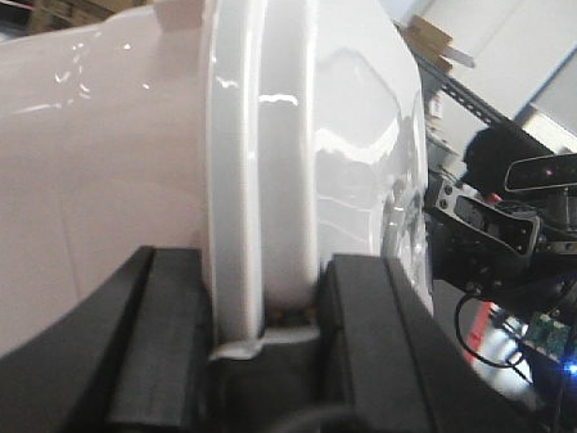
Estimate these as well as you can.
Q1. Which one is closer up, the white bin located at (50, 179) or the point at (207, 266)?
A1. Closer: the point at (207, 266)

